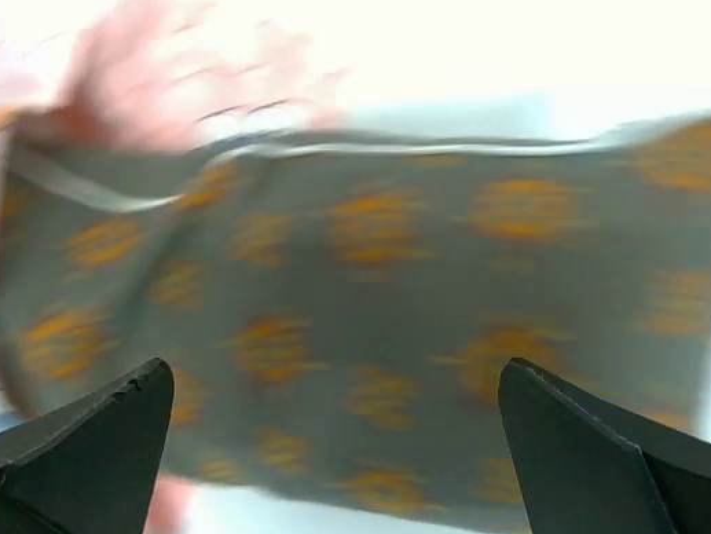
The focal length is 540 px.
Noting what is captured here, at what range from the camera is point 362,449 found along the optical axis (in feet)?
0.694

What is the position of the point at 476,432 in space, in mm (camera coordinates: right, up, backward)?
(45, -62, -201)

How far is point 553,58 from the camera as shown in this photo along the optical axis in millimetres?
216

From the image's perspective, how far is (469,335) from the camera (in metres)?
0.201

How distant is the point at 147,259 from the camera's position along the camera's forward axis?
226 mm

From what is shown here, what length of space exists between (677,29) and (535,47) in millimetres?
49

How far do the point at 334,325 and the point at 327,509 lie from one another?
0.133 m

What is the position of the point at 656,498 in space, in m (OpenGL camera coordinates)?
(0.042, -0.033, -0.075)

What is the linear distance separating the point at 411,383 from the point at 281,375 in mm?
54

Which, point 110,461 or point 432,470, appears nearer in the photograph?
point 110,461

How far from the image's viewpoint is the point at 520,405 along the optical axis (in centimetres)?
13.2

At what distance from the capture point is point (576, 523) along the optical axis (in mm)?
101

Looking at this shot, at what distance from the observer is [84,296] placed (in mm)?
222

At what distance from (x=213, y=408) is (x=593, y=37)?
8.37 inches

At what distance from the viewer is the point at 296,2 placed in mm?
238

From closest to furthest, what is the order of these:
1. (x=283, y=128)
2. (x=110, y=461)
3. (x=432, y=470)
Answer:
(x=110, y=461) → (x=432, y=470) → (x=283, y=128)

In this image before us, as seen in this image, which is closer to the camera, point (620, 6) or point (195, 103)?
point (620, 6)

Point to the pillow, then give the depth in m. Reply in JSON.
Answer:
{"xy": [349, 296], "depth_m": 0.211}
